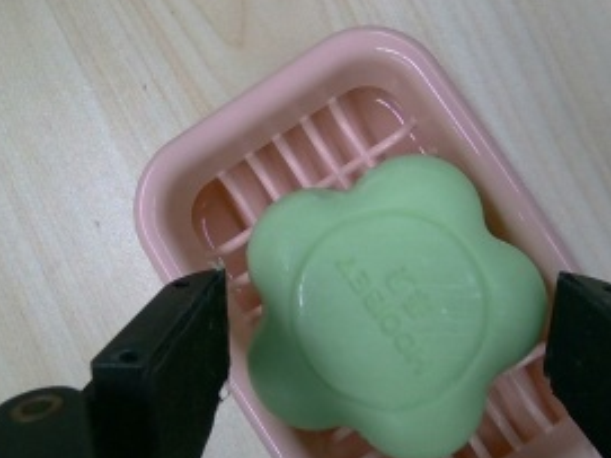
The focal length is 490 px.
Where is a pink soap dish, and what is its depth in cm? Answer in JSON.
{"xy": [361, 104], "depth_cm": 12.4}
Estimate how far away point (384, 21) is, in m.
0.151
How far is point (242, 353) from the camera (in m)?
0.101
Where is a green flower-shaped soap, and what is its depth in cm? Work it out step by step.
Position in the image: (404, 298)
Opposite edges: (396, 159), (396, 456)
Apparent size = 456 − 159 = 297 px
Actual size ≈ 6.1 cm
Depth = focal length × actual size / apparent size = 490 × 6.1 / 297 = 10.1 cm
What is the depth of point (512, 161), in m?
0.149
